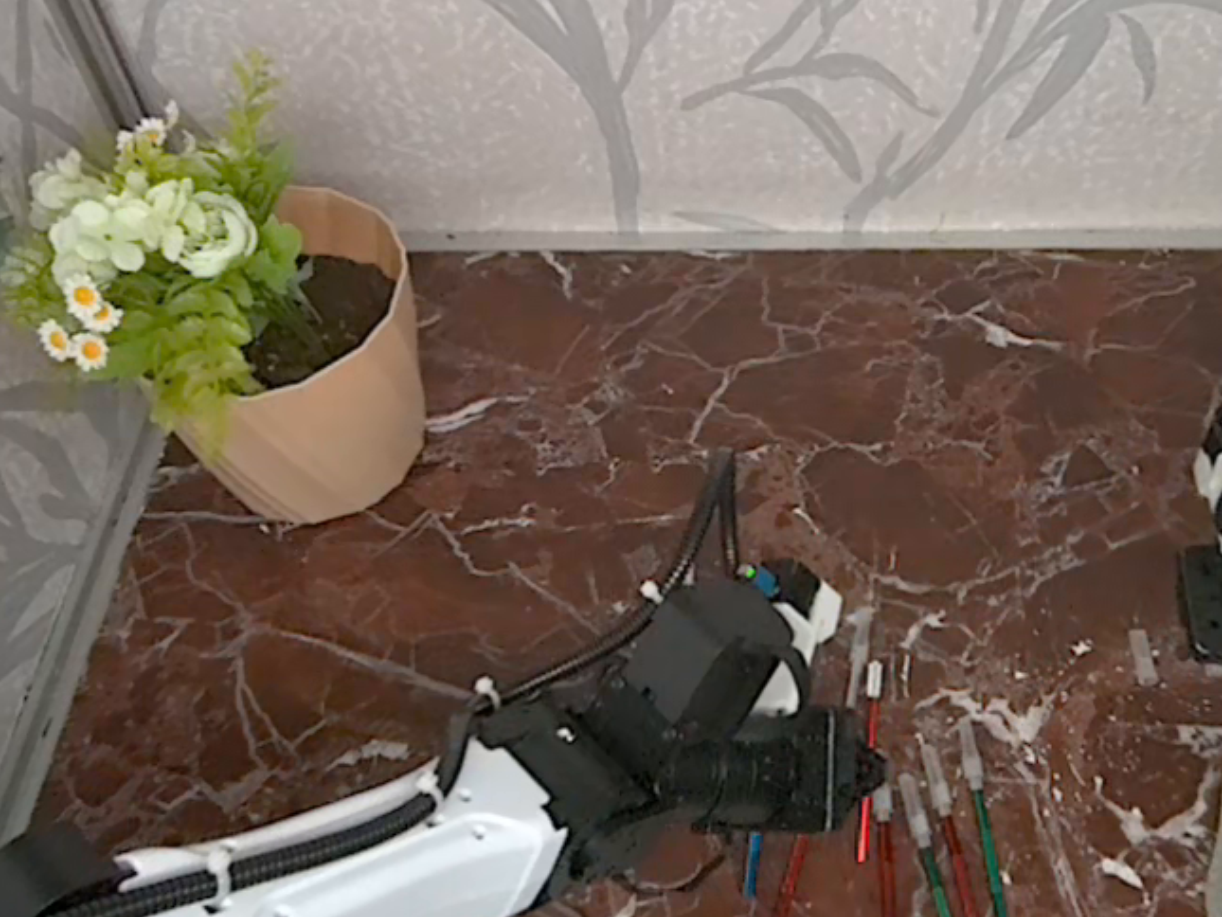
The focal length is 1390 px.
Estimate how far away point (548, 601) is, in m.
1.008
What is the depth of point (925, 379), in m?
1.135
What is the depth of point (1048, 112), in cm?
117.4
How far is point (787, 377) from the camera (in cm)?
114.6
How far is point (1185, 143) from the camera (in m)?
1.199
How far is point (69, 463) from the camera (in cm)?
108.7
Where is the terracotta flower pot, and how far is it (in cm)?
(332, 423), 91.8 cm
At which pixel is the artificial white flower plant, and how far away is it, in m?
(161, 256), 0.804 m
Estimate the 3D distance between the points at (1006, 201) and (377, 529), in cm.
60.2
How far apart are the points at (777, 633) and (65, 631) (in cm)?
65.7
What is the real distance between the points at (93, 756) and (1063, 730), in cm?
65.2
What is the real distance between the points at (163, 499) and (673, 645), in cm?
58.4
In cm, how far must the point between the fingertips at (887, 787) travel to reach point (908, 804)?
8.8
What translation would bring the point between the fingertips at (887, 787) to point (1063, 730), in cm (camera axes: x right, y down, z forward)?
12.7, -0.2, 12.1
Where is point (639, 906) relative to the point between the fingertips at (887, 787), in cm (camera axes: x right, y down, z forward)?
-15.2, 8.7, 4.2
